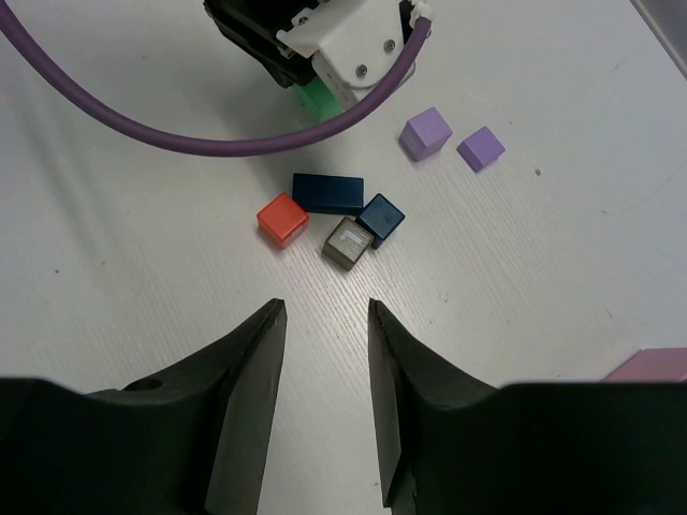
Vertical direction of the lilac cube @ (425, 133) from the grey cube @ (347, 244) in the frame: up
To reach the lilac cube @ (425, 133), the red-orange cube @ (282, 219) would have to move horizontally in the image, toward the right.
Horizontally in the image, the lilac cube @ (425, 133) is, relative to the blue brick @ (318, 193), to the right.
